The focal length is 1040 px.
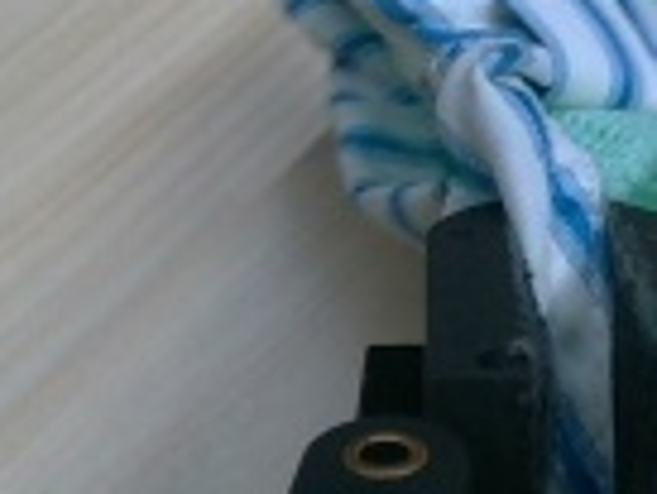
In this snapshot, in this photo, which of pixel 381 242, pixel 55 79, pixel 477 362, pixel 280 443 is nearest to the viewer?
pixel 477 362

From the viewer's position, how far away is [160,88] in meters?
0.231

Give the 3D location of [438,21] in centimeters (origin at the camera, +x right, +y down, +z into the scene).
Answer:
(1.4, -2.9, 13.3)

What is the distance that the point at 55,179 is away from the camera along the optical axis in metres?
0.219

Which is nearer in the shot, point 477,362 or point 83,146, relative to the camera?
point 477,362

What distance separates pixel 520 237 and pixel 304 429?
0.101 m

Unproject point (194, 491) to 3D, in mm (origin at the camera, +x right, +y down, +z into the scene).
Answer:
(-23, 42, 186)

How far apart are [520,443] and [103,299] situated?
14.1 centimetres

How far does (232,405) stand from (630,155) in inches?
3.65

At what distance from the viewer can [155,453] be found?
0.622 feet

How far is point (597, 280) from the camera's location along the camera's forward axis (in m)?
0.101

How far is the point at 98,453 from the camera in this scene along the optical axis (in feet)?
0.624

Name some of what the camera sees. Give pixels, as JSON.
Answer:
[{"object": "blue-and-white striped fabric", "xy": [505, 69]}]

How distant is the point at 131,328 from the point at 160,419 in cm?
1.9

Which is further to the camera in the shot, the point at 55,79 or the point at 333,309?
the point at 55,79

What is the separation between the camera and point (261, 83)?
0.758 ft

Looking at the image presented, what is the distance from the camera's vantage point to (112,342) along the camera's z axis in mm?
201

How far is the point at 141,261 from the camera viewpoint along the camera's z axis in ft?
0.687
